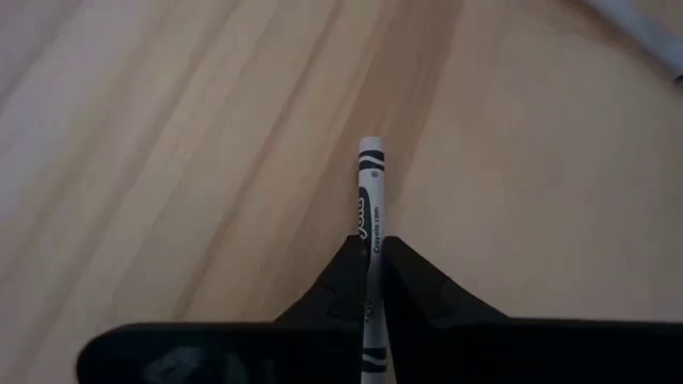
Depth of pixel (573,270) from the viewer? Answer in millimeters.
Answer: Maybe 119 millimeters.
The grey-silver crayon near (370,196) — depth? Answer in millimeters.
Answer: Maybe 110 millimeters.
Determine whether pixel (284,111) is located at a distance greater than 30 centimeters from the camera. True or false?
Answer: false
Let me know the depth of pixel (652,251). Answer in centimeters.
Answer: 12.2 centimeters or so.
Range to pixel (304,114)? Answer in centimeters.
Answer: Close to 12.9 centimeters.
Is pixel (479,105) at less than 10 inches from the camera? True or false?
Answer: true
